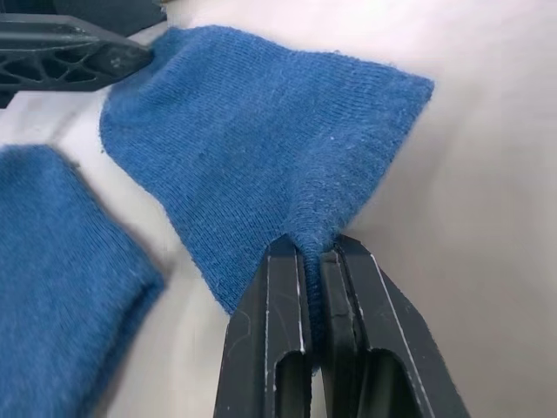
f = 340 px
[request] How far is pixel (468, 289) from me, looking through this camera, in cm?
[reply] Roughly 9 cm.
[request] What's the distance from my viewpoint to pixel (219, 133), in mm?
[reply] Approximately 122 mm.
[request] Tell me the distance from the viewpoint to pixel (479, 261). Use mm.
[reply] About 87 mm.
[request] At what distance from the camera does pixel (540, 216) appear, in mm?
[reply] The depth is 87 mm.
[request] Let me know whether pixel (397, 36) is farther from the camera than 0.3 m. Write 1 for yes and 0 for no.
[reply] 0
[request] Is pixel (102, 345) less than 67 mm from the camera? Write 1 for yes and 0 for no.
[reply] 0
